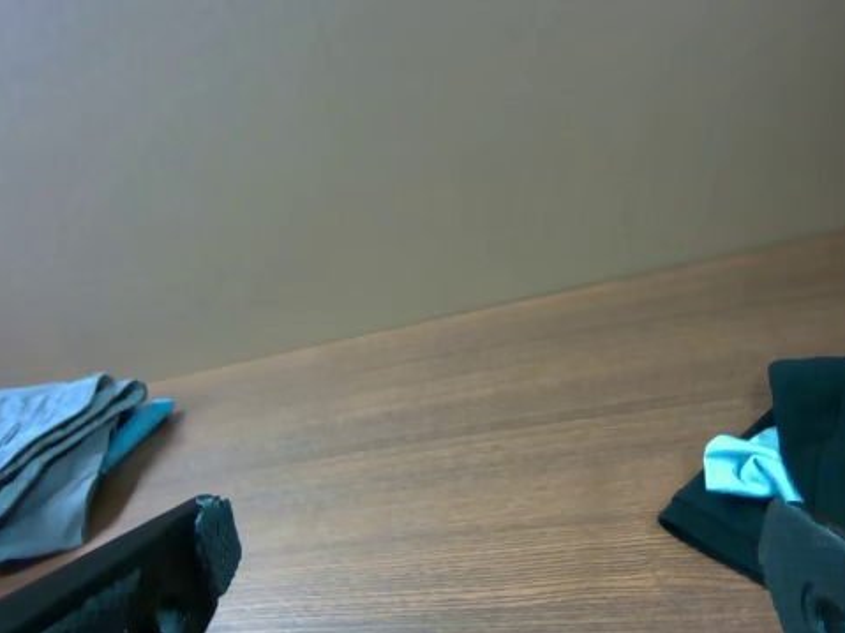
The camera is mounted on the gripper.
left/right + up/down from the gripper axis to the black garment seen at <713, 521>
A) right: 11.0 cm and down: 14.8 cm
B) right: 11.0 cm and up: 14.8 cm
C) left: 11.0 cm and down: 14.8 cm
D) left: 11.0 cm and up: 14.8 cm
A)
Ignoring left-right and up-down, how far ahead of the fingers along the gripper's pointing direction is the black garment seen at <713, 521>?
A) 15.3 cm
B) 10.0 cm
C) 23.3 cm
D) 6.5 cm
A)
